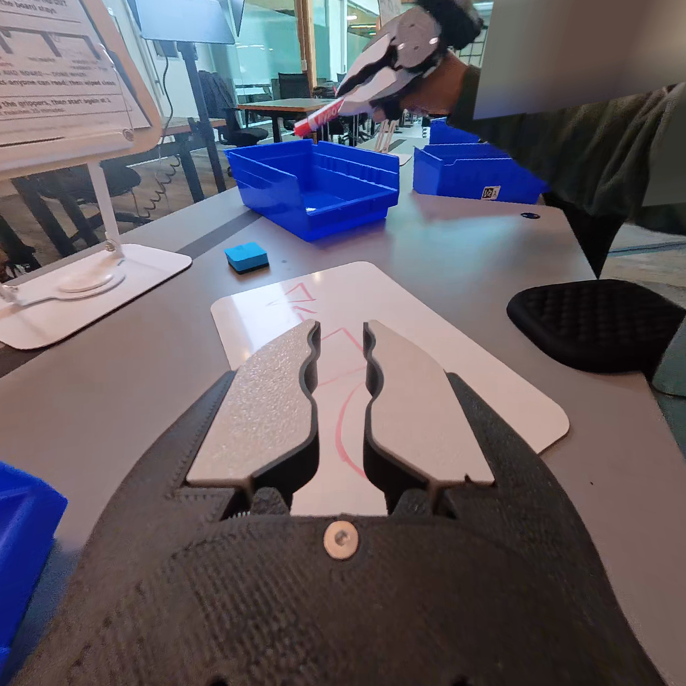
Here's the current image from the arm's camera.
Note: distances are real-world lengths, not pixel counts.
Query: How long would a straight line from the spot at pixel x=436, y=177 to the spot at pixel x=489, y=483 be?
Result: Looks like 0.736 metres.
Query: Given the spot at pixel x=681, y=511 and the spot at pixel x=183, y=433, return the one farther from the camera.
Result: The spot at pixel x=681, y=511 sits farther back.
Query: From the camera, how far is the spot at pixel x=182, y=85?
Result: The depth is 4.372 metres.
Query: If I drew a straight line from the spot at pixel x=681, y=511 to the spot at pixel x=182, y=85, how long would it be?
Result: Roughly 6.382 metres.
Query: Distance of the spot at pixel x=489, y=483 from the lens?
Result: Around 0.063 metres.
